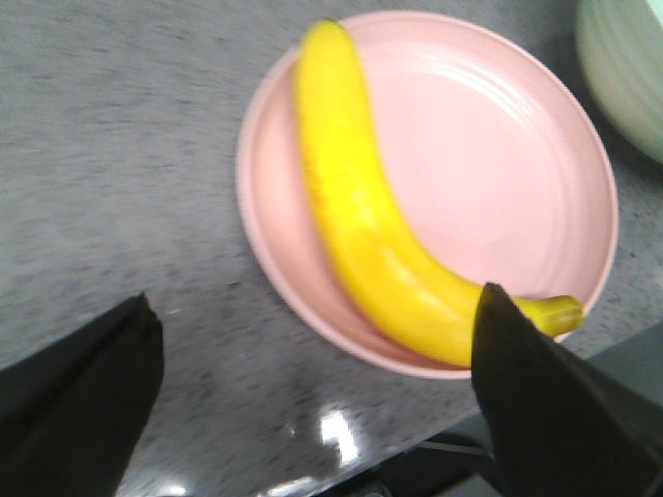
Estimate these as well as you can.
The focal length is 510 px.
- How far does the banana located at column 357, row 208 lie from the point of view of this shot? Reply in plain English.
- The banana located at column 357, row 208 has a depth from the camera of 217 mm.
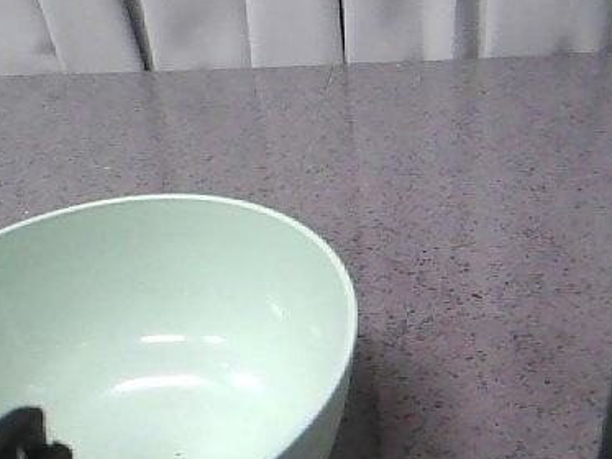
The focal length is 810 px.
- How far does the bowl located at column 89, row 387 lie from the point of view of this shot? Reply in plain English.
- The bowl located at column 89, row 387 has a depth from the camera of 390 mm.
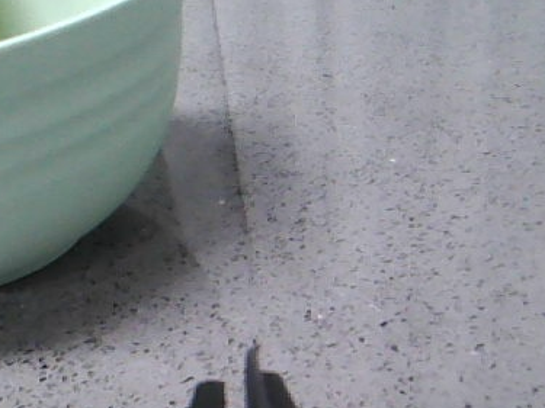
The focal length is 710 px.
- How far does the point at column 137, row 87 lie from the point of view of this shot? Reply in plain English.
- The point at column 137, row 87 has a depth from the camera of 222 mm.
